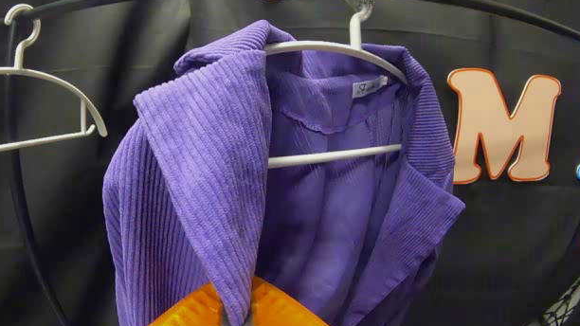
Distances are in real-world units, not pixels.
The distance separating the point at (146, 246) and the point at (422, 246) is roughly 9.9 in.
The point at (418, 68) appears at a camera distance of 10.5 in.
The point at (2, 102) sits 13.9 in from the camera.
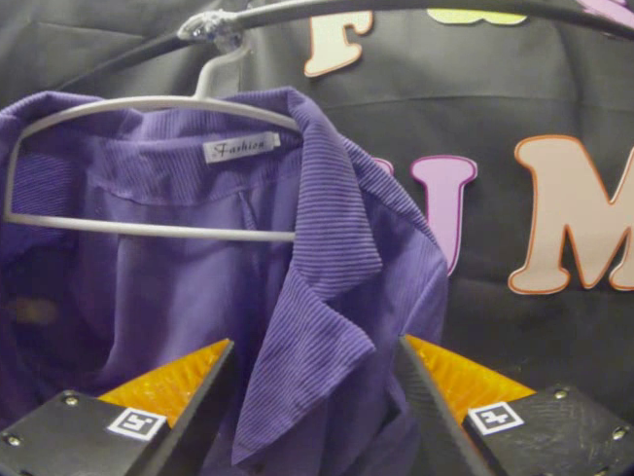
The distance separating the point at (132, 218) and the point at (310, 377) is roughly 6.0 in.
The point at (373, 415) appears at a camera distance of 9.7 in.
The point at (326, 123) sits 7.3 in from the camera.
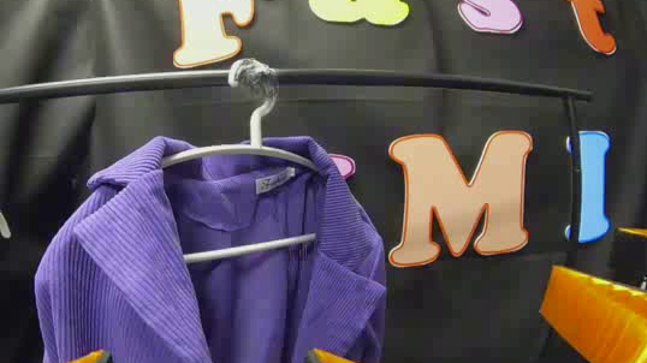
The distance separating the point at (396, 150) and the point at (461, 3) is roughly 18.3 in.
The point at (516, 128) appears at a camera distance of 29.7 in.
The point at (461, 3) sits 31.9 in from the camera.
